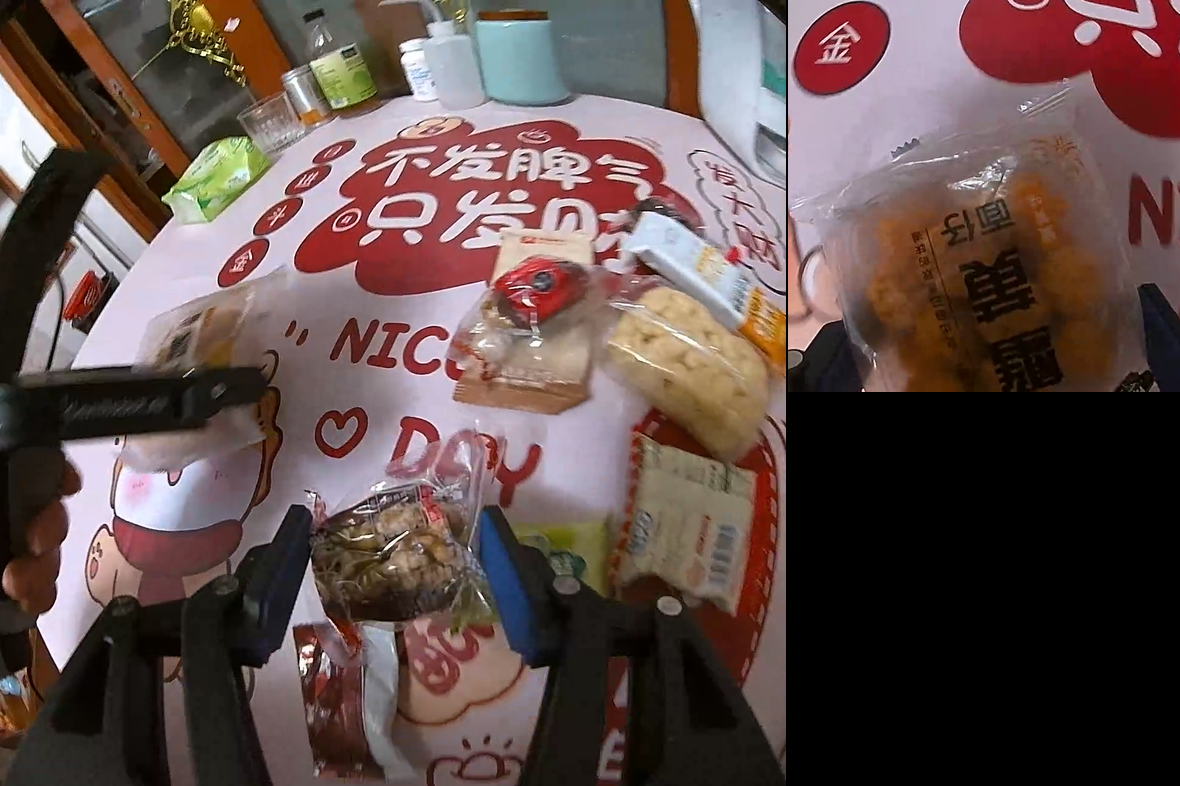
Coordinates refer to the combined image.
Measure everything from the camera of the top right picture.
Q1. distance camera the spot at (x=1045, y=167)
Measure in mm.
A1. about 95 mm

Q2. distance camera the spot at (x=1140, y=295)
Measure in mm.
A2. about 93 mm

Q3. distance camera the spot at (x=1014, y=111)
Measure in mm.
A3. about 154 mm

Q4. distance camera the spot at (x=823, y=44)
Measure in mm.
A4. about 165 mm

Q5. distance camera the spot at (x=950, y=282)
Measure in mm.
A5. about 85 mm

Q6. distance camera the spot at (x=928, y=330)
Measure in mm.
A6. about 83 mm

